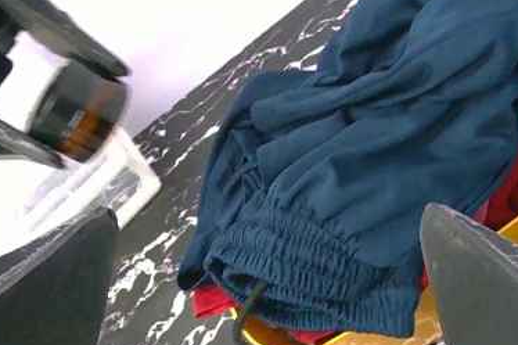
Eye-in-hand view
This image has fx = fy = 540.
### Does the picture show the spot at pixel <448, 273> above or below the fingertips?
below

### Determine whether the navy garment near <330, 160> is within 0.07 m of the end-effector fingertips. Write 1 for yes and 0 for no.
0

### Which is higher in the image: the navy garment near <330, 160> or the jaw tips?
the navy garment near <330, 160>

